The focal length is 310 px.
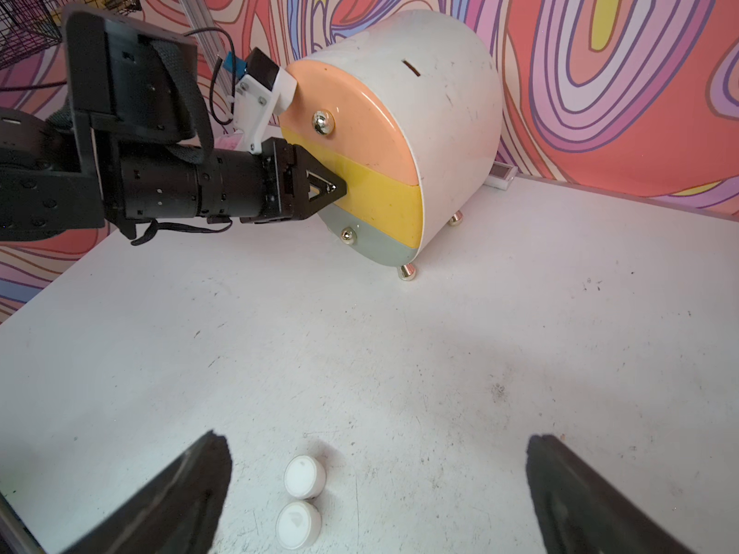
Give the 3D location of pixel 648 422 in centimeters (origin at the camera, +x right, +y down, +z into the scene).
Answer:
(28.8, 14.0, 30.7)

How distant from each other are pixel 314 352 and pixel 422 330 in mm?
143

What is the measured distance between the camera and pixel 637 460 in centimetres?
29.1

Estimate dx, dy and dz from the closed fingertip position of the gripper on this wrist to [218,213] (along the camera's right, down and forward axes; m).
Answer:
(-0.139, -0.103, 0.189)

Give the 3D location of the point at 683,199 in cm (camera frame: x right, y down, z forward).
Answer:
(49.8, -11.5, 46.8)

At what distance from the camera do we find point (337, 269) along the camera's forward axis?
19.15 inches

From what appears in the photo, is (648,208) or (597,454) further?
(648,208)

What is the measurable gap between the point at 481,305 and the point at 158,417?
1.408 ft

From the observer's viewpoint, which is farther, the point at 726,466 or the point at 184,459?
the point at 726,466

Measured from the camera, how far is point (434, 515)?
0.965 ft

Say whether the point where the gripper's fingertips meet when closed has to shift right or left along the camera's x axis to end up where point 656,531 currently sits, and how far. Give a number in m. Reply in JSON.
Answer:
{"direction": "right", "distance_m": 0.053}

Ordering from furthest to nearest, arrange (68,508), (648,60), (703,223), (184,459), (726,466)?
(703,223) > (648,60) > (68,508) > (726,466) > (184,459)

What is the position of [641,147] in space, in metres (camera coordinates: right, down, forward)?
(0.416, -0.184, 0.454)

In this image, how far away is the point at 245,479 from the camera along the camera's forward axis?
1.114 ft

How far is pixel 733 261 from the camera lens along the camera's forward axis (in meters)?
0.392

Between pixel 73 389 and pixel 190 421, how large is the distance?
0.190 m

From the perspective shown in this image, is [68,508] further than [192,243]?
No

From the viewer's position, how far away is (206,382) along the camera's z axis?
0.412 m

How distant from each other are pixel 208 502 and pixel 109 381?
476 mm

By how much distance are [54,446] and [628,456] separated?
645 millimetres

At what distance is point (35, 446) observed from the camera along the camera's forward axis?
1.310 feet

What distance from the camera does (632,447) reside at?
0.976 feet

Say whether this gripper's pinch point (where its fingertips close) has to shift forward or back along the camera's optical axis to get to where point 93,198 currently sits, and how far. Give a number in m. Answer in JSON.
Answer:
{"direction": "forward", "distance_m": 0.127}

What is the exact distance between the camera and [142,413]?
0.401 meters

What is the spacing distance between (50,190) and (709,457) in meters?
0.575

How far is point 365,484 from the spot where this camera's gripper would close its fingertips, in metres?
0.267

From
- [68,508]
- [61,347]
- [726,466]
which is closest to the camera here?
[726,466]
